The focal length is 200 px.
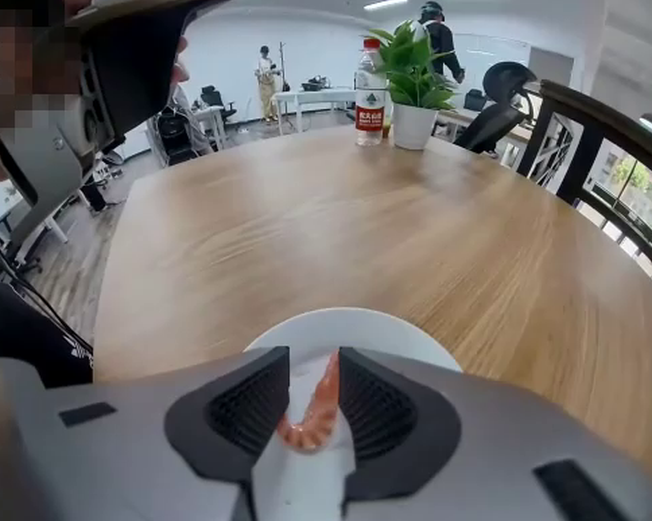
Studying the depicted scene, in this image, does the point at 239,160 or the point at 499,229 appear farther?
the point at 239,160

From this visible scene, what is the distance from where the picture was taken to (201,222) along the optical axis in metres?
0.230

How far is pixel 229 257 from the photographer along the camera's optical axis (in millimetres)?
191

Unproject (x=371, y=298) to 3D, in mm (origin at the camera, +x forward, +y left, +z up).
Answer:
(163, -37, -31)

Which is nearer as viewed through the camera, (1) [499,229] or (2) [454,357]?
(2) [454,357]

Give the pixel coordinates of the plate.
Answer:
[406, 339]

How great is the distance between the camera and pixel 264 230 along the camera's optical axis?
220 mm

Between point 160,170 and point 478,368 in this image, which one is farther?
point 160,170

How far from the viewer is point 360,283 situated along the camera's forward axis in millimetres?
174

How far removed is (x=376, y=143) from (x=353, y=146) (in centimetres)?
5.8

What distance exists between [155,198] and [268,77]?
4745mm

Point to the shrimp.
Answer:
(311, 424)

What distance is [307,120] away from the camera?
4146 millimetres

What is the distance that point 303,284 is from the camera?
0.172 meters

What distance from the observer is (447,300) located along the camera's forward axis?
0.528 feet

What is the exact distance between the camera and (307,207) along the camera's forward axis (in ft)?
0.824

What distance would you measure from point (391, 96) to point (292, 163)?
0.270 meters

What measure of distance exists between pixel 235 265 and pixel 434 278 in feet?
0.612

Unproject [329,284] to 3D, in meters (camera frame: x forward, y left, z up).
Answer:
(0.172, -0.003, -0.021)
